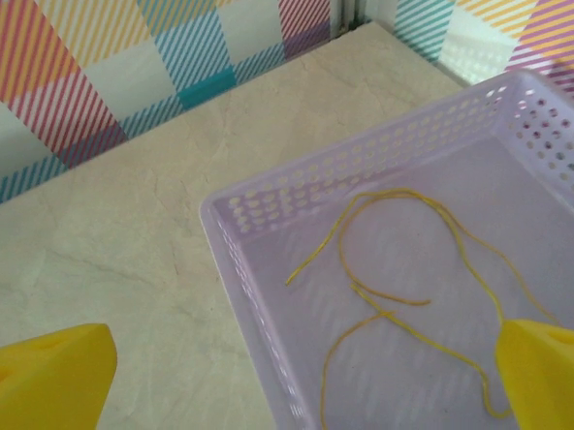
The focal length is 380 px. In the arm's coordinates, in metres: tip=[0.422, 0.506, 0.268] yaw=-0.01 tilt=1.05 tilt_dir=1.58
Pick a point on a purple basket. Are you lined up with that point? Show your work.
Purple basket: at (312, 183)
Going straight down, the gripper lands at: (312, 419)
Offset right in the image ≈ 0.005 m
Offset up in the image ≈ 0.188 m
Image right, in the arm's axes = (cos(yaw), sin(yaw)) = (cos(-0.01), sin(-0.01)) = (1.000, -0.010)
Image up, in the arm's axes = (-sin(yaw), cos(yaw)) = (0.010, 1.000)
Move = offset right · image right + offset up · image up = 0.005 · (1.000, -0.010) + 0.188 · (0.010, 1.000) = (0.007, 0.188) m
New position = tip + move = (0.422, 0.506) + (0.007, 0.188) = (0.429, 0.694) m
Distance to move = √(0.007² + 0.188²) = 0.188 m
Lined up (within 0.02 m)? 0.188 ≥ 0.02, so no
